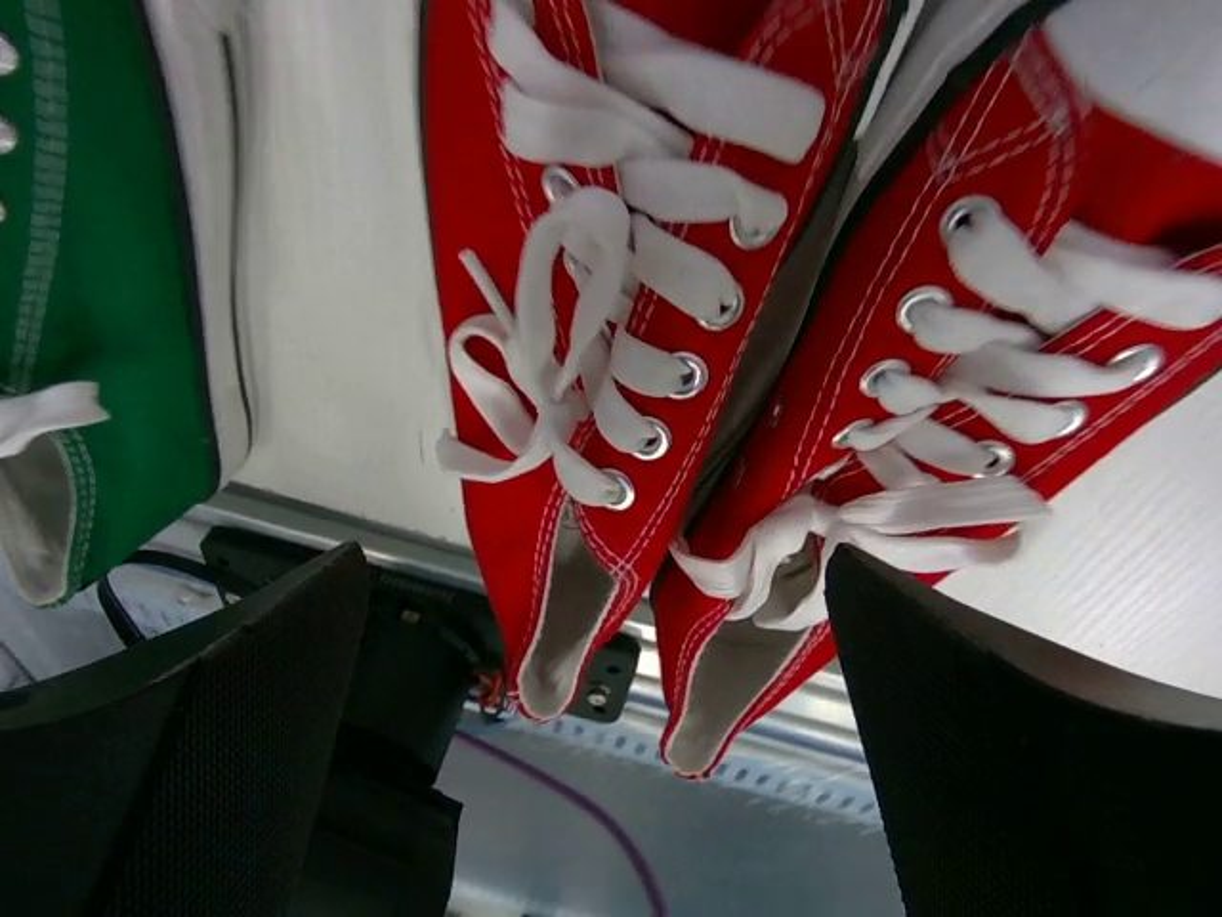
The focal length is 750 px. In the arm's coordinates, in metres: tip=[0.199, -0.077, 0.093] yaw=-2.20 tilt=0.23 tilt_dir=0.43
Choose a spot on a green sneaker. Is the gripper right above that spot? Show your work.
Green sneaker: pixel (96, 287)
Spot straight below the gripper: (610, 498)
Offset right in the picture ~ -0.135 m
Offset up in the picture ~ 0.019 m
Picture right, in the arm's axes = (cos(yaw), sin(yaw)) = (cos(-2.20), sin(-2.20)) = (-0.589, -0.808)
Picture up, in the arm's axes = (-sin(yaw), cos(yaw)) = (0.808, -0.589)
Move = offset right * picture right + offset up * picture up = -0.135 * (-0.589, -0.808) + 0.019 * (0.808, -0.589) = (0.095, 0.098) m
Target = tip + move = (0.199, -0.077) + (0.095, 0.098) = (0.294, 0.021) m
Length of the move = sqrt(0.095**2 + 0.098**2) = 0.136 m
Lined up (within 0.02 m)? 0.136 >= 0.02, so no
